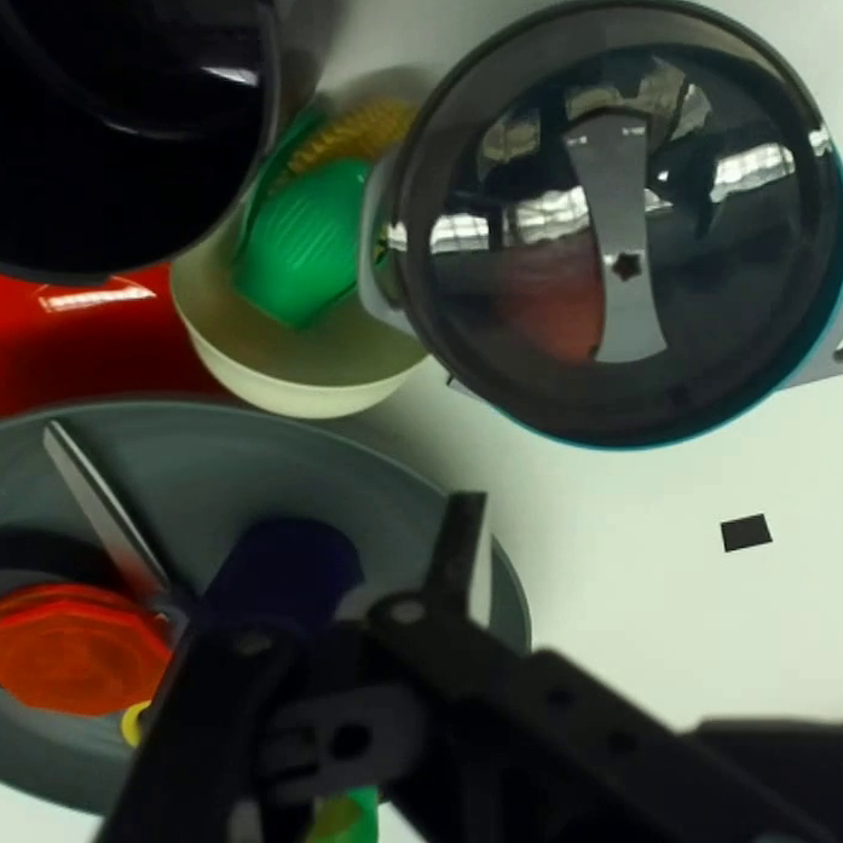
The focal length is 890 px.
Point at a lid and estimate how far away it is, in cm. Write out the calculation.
Location: (621, 236)
Edges: (407, 308), (828, 139)
Span in pixels = √((828 − 407)² + (308 − 139)²) = 454 px
True span ≈ 11.1 cm
Depth = focal length × true span ÷ span in pixels = 890 × 11.1 ÷ 454 = 21.8 cm
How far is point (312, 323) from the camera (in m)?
0.275
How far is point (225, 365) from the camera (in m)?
0.247
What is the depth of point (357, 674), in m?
0.112
